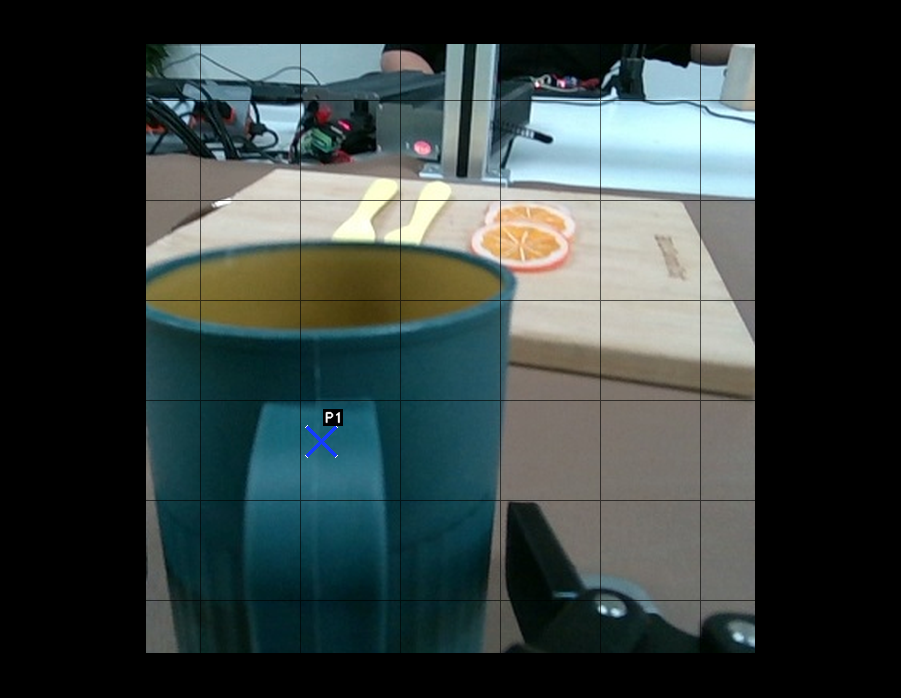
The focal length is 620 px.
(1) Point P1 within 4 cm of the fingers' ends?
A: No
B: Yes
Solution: A: No
